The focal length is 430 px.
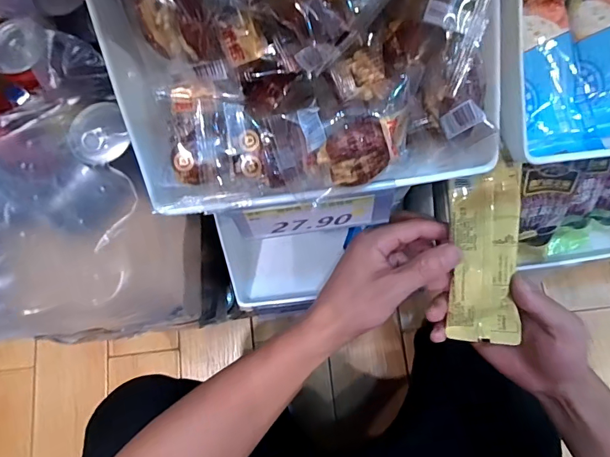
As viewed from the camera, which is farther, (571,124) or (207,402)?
(207,402)

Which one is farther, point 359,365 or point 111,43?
point 359,365

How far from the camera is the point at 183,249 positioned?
1.354ft

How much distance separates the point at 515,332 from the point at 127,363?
31.15 inches

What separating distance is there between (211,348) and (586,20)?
815 mm

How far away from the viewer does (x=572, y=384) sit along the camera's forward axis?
1.137 feet

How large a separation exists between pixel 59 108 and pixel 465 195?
1.109ft

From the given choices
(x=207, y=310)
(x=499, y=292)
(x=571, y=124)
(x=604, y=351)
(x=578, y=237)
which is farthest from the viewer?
(x=604, y=351)

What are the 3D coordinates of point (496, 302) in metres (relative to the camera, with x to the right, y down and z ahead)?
(0.153, 0.059, 0.339)

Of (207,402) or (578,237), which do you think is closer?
(207,402)

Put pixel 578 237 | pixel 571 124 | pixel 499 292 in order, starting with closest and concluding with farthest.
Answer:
pixel 571 124 < pixel 499 292 < pixel 578 237

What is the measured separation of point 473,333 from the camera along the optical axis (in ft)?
1.162

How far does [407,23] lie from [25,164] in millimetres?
308

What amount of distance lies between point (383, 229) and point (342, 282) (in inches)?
2.25

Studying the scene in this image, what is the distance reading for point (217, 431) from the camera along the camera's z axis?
1.141ft

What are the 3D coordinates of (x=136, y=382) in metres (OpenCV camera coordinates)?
(-0.179, 0.163, 0.466)

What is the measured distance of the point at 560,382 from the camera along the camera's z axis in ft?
1.144

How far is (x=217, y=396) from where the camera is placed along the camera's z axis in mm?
351

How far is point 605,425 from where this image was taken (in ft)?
1.150

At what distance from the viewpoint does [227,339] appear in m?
0.887

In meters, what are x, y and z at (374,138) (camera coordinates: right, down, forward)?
(0.037, -0.048, 0.225)

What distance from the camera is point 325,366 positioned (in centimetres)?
87.0

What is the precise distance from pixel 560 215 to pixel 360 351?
0.573 m
